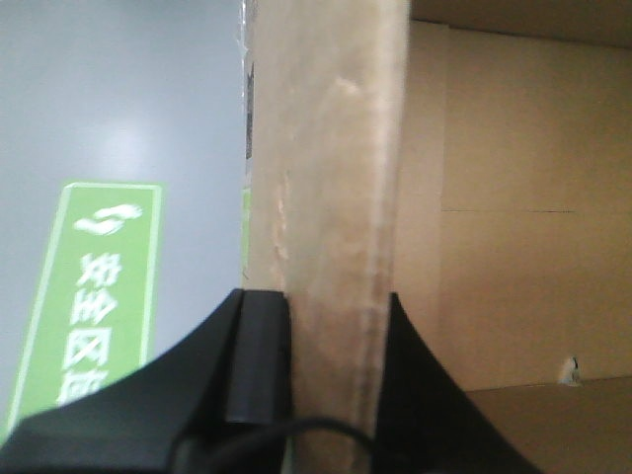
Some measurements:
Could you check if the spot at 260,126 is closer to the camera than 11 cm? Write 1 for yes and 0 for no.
0
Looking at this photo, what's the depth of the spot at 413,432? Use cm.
7.1 cm
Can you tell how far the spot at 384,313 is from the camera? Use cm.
7.3 cm
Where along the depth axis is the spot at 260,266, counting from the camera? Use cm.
16.4 cm
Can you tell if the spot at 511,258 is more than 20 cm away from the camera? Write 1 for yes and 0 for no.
1
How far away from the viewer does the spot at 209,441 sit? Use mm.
72 mm
